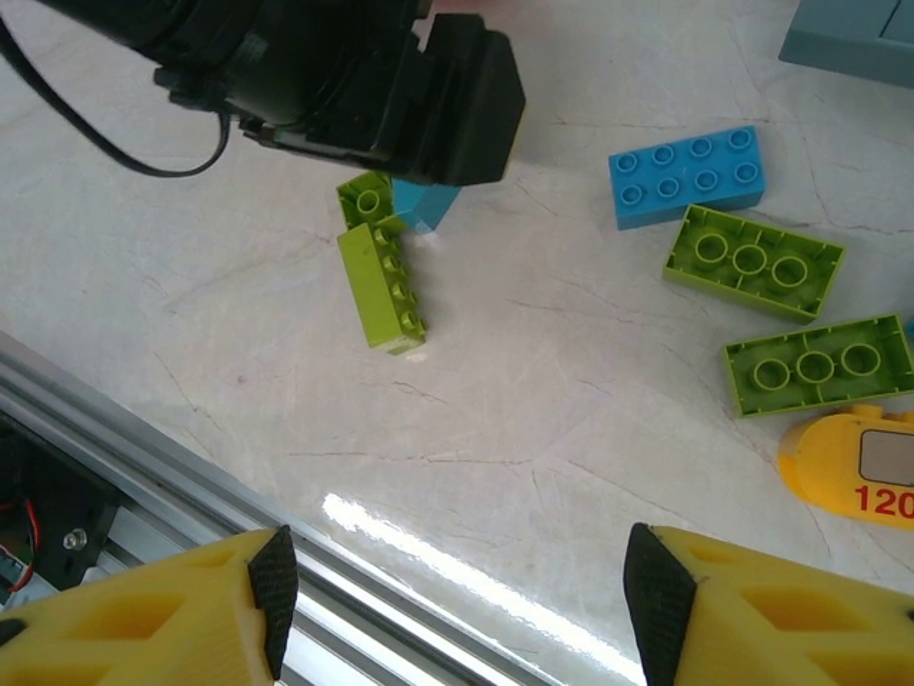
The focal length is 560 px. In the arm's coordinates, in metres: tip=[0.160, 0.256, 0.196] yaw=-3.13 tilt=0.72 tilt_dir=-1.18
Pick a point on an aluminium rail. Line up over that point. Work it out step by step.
Aluminium rail: pixel (157, 429)
Where the gripper would land: (578, 491)
Error right in the image ≈ -0.260 m
Error up in the image ≈ 0.035 m
Image right, in the arm's axes = (cos(yaw), sin(yaw)) = (cos(-3.13), sin(-3.13)) = (-1.000, -0.012)
Image up, in the arm's axes = (-sin(yaw), cos(yaw)) = (0.012, -1.000)
Move = error right × image right + error up × image up = -0.260 × (-1.000, -0.012) + 0.035 × (0.012, -1.000) = (0.260, -0.032) m
New position = tip + move = (0.160, 0.256) + (0.260, -0.032) = (0.420, 0.224) m
Length of the move = √(0.260² + (-0.032)²) = 0.262 m
Lined up before the move (within 0.02 m)? 0.262 ≥ 0.02, so no
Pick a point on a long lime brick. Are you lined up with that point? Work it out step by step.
Long lime brick: pixel (382, 286)
Where the gripper would land: (578, 491)
Error right in the image ≈ -0.087 m
Error up in the image ≈ 0.100 m
Image right, in the arm's axes = (cos(yaw), sin(yaw)) = (cos(-3.13), sin(-3.13)) = (-1.000, -0.012)
Image up, in the arm's axes = (-sin(yaw), cos(yaw)) = (0.012, -1.000)
Move = error right × image right + error up × image up = -0.087 × (-1.000, -0.012) + 0.100 × (0.012, -1.000) = (0.088, -0.099) m
New position = tip + move = (0.160, 0.256) + (0.088, -0.099) = (0.248, 0.157) m
Length of the move = √(0.088² + (-0.099)²) = 0.132 m
Lined up (within 0.02 m)? 0.132 ≥ 0.02, so no
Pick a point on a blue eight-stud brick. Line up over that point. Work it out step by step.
Blue eight-stud brick: pixel (686, 175)
Where the gripper would land: (578, 491)
Error right in the image ≈ 0.059 m
Error up in the image ≈ 0.139 m
Image right, in the arm's axes = (cos(yaw), sin(yaw)) = (cos(-3.13), sin(-3.13)) = (-1.000, -0.012)
Image up, in the arm's axes = (-sin(yaw), cos(yaw)) = (0.012, -1.000)
Move = error right × image right + error up × image up = 0.059 × (-1.000, -0.012) + 0.139 × (0.012, -1.000) = (-0.057, -0.140) m
New position = tip + move = (0.160, 0.256) + (-0.057, -0.140) = (0.103, 0.116) m
Length of the move = √((-0.057)² + (-0.140)²) = 0.151 m
Lined up before the move (within 0.02 m)? 0.151 ≥ 0.02, so no
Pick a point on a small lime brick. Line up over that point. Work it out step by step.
Small lime brick: pixel (367, 200)
Where the gripper would land: (578, 491)
Error right in the image ≈ -0.102 m
Error up in the image ≈ 0.155 m
Image right, in the arm's axes = (cos(yaw), sin(yaw)) = (cos(-3.13), sin(-3.13)) = (-1.000, -0.012)
Image up, in the arm's axes = (-sin(yaw), cos(yaw)) = (0.012, -1.000)
Move = error right × image right + error up × image up = -0.102 × (-1.000, -0.012) + 0.155 × (0.012, -1.000) = (0.104, -0.154) m
New position = tip + move = (0.160, 0.256) + (0.104, -0.154) = (0.264, 0.102) m
Length of the move = √(0.104² + (-0.154)²) = 0.186 m
Lined up before the move (within 0.02 m)? 0.186 ≥ 0.02, so no
